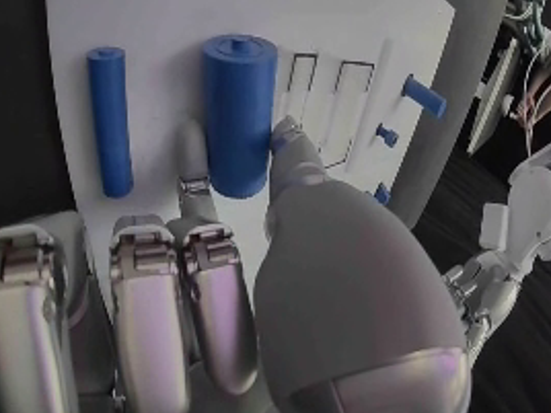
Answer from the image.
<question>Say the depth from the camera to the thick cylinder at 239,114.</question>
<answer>11.6 centimetres.</answer>
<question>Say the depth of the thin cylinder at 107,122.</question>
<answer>9.4 centimetres.</answer>
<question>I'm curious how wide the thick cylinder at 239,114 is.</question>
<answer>3.1 centimetres.</answer>
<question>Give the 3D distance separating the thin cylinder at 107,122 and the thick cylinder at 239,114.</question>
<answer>5.4 centimetres.</answer>
